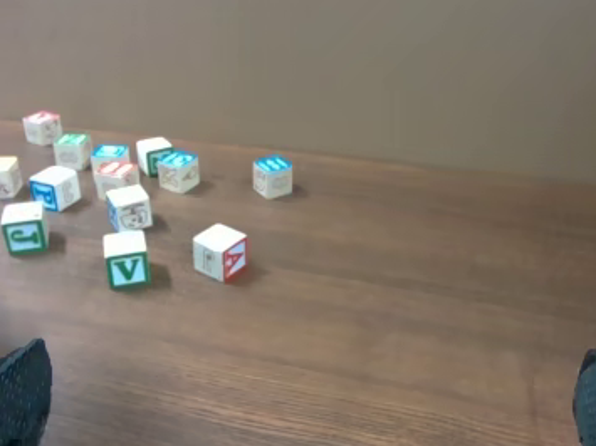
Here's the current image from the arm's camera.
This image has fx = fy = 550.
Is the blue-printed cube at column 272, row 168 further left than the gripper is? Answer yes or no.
yes

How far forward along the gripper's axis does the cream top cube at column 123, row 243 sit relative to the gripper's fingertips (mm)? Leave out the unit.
268

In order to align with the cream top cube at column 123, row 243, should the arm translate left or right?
left

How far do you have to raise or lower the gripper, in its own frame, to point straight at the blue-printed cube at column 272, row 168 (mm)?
140 down

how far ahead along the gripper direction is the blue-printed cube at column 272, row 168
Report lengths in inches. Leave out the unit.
16.1

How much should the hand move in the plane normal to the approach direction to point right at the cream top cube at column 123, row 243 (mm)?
141 left, 139 down

